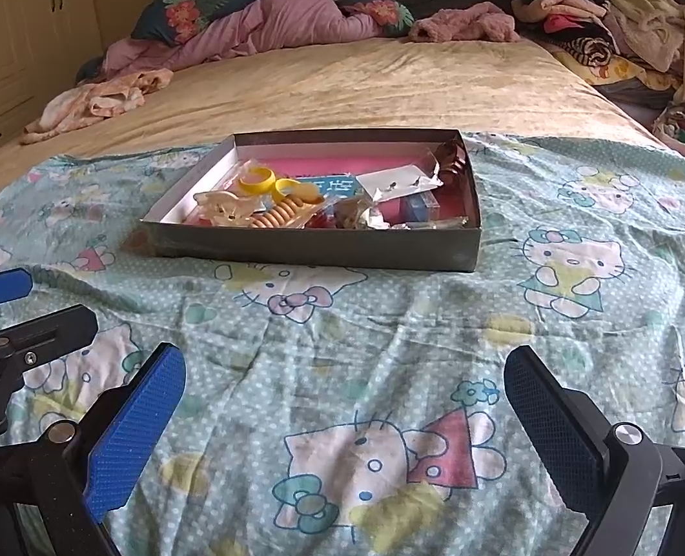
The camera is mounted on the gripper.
Measured from the camera, the point at (520,509) is 161 mm away.
The camera's distance to the patterned sheet at (413,333) comes out to 266 mm.
The camera's distance to the point at (441,254) comes out to 300 mm.
From the point at (306,110) to the point at (336,456) it is 618 mm.
Depth comparison of the point at (354,260) and the point at (306,110): the farther is the point at (306,110).
